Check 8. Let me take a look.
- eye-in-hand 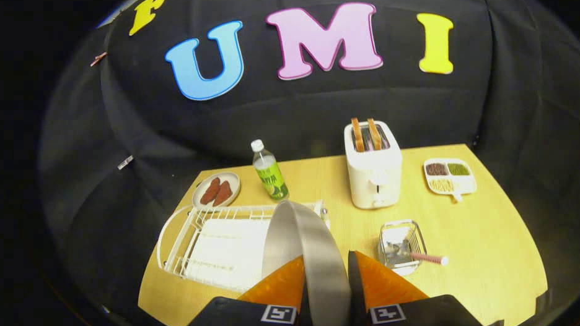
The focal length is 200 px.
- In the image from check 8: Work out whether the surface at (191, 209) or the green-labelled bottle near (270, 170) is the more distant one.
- the surface at (191, 209)
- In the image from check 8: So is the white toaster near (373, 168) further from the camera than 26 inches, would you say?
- no
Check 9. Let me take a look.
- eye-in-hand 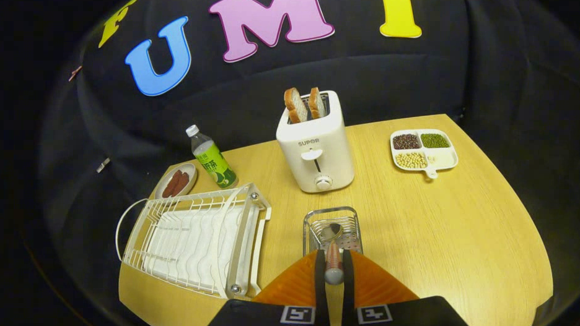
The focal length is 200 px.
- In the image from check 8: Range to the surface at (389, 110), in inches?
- 25.6 inches
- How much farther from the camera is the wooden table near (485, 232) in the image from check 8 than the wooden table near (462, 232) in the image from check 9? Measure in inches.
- 1.8 inches
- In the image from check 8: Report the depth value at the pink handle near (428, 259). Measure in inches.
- 8.6 inches
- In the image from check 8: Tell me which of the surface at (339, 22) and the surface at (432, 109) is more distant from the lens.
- the surface at (432, 109)
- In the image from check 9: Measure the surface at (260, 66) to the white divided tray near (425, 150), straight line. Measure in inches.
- 21.4 inches
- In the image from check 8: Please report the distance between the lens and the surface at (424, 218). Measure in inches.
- 14.5 inches
